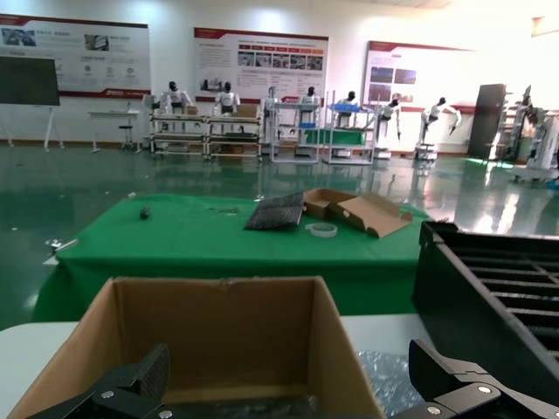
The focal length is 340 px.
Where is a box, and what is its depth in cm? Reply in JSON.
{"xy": [371, 213], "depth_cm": 118.8}
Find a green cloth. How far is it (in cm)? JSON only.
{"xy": [193, 236], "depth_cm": 100.5}
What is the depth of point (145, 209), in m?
1.15
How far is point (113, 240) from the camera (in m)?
0.94
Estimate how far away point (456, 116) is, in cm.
795.9
